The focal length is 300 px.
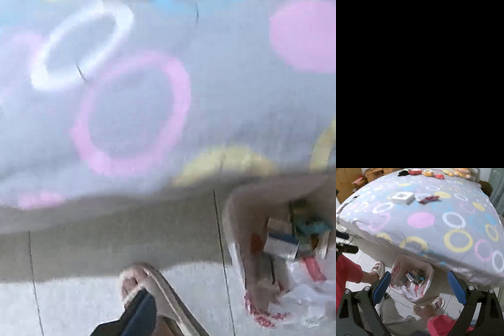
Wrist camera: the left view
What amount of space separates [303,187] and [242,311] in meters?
0.31

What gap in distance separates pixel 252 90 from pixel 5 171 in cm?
22.5

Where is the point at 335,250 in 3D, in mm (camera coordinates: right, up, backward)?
(319, -157, -500)

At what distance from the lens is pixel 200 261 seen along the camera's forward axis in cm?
62.1

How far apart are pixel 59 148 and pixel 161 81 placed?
0.10 metres

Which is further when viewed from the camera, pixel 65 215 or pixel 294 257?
pixel 294 257

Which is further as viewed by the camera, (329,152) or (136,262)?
(136,262)

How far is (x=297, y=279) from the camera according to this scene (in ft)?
1.79

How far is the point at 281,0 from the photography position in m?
0.25

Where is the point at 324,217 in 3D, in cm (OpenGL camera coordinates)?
(30.5, -9.5, -52.8)

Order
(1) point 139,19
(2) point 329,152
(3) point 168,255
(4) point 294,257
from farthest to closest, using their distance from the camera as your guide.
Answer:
1. (3) point 168,255
2. (4) point 294,257
3. (1) point 139,19
4. (2) point 329,152

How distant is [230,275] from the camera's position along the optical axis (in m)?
0.60

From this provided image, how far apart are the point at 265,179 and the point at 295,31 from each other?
5.40 inches

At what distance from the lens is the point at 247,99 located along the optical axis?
221 millimetres

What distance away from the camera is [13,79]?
0.907ft

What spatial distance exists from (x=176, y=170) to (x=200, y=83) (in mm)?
71

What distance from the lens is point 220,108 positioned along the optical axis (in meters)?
0.22

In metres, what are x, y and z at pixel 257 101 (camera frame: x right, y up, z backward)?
(0.065, 0.052, -0.219)

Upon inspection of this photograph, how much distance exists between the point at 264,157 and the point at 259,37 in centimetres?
10.6

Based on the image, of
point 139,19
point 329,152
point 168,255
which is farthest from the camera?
point 168,255

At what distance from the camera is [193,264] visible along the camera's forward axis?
0.62 m

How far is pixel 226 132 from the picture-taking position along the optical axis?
0.22 m

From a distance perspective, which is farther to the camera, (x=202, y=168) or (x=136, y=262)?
(x=136, y=262)
